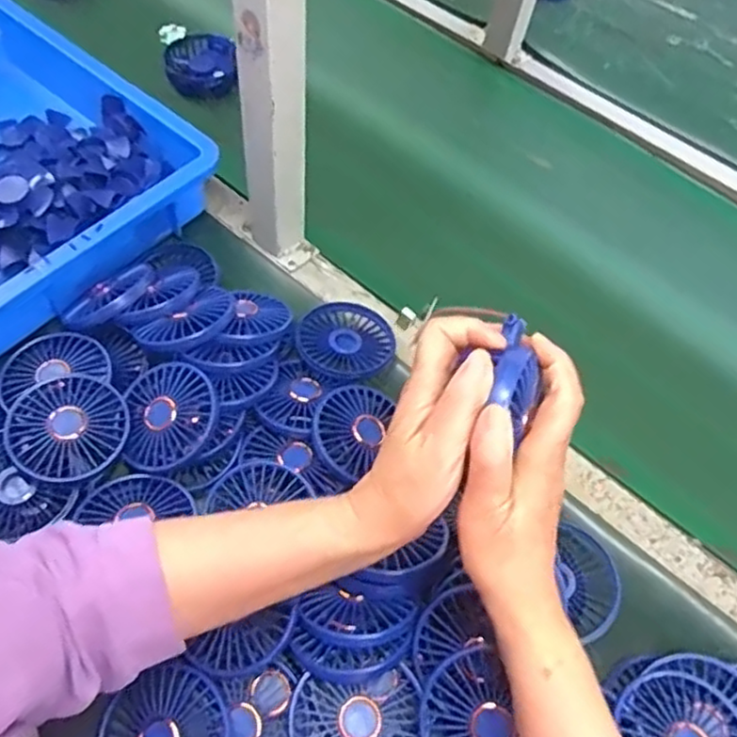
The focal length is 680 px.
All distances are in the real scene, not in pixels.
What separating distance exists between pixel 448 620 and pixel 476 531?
121mm

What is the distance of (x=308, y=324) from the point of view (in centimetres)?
61.5

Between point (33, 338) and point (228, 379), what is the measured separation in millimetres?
177

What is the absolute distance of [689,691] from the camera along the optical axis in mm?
452

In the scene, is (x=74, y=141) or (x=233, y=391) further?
(x=74, y=141)

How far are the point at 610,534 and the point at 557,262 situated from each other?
0.324m

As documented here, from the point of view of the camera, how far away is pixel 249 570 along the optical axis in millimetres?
389

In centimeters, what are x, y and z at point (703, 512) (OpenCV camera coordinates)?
(33.0, 14.2, 69.2)

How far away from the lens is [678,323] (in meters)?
0.731

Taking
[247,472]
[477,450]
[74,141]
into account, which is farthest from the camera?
[74,141]

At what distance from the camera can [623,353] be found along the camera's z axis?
747 mm

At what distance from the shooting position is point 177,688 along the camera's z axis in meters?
0.445

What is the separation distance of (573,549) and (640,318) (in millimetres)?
324

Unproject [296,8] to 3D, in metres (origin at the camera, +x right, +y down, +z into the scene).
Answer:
(-0.051, -0.254, 0.473)

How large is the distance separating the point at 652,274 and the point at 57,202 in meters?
0.605

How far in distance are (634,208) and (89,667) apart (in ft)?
2.231

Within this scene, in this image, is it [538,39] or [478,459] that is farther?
[538,39]

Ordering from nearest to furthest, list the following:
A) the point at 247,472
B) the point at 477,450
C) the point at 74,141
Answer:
the point at 477,450, the point at 247,472, the point at 74,141

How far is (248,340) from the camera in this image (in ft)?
1.843

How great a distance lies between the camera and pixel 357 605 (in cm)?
46.9

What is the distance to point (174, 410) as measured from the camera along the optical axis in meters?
0.522

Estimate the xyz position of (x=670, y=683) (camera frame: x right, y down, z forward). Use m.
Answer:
(0.194, 0.203, 0.455)

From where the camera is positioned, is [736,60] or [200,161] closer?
[200,161]
